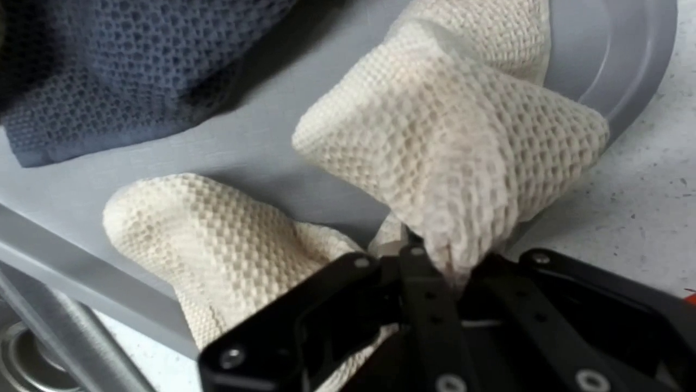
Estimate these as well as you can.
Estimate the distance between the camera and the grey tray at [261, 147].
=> 209 mm
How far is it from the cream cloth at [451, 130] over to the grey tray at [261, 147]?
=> 113 mm
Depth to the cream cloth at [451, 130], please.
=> 129 mm
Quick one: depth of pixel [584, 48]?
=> 189 mm
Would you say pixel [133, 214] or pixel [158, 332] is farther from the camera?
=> pixel [158, 332]
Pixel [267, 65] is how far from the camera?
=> 195 mm
